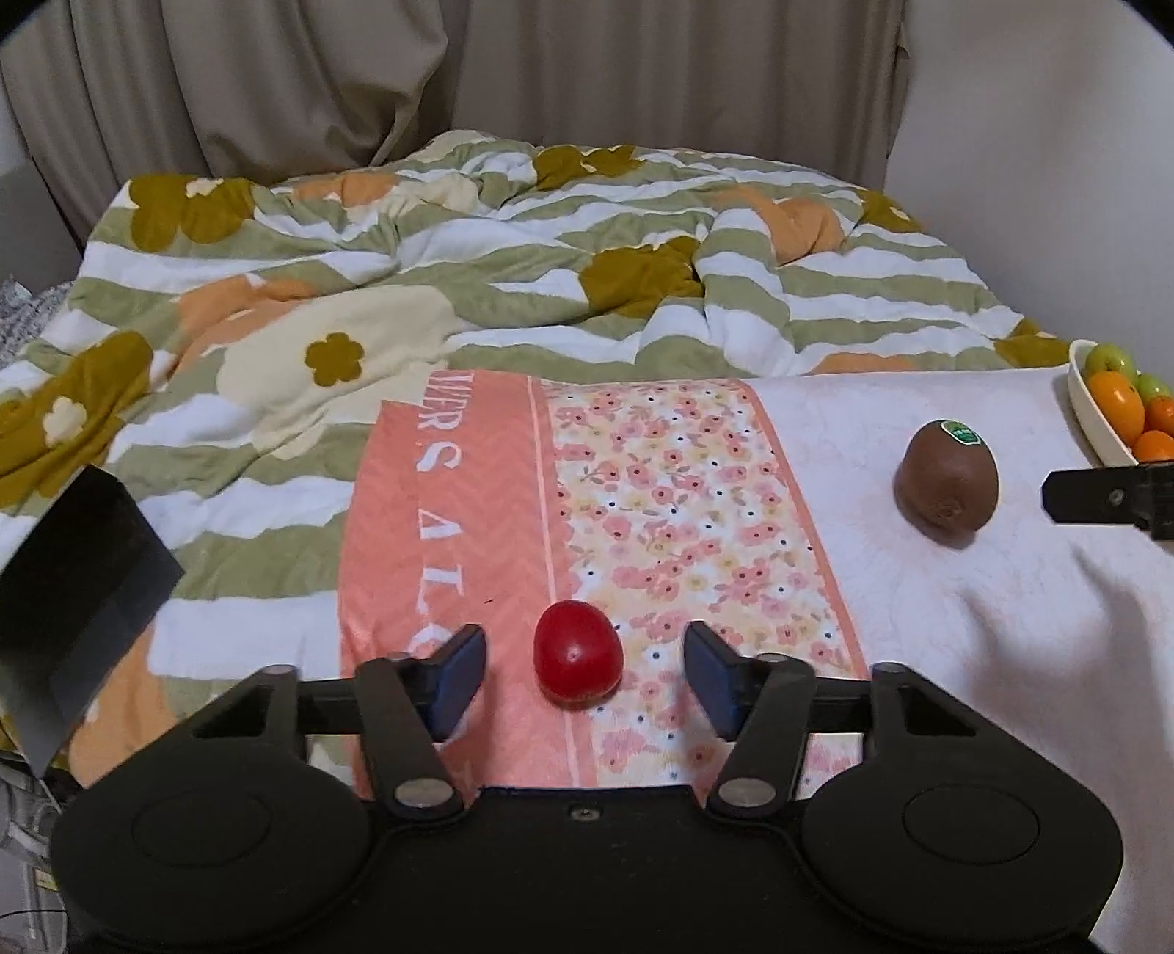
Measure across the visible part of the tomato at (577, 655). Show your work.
Physical span: about 3.0 cm
Edges: (533, 655), (624, 655)
Span in pixels = 624 - 533 = 91 px
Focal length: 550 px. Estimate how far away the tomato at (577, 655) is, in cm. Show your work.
Distance = focal length * physical span / span in pixels = 550 * 3.0 / 91 = 18.1 cm
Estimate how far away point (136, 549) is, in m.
0.43
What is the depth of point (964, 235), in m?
0.90
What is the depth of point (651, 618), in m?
0.20
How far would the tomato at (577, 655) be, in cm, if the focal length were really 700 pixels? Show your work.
Distance = focal length * physical span / span in pixels = 700 * 3.0 / 91 = 23.1 cm
